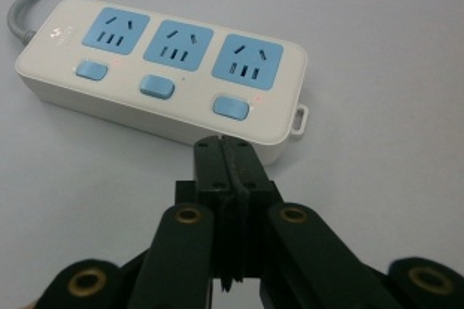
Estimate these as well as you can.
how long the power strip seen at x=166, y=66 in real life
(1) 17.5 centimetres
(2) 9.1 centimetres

(1) 17.5 centimetres

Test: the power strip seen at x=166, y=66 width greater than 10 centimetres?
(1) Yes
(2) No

(2) No

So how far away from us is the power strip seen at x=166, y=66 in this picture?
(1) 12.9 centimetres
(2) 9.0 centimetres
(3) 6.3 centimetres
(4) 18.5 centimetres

(4) 18.5 centimetres

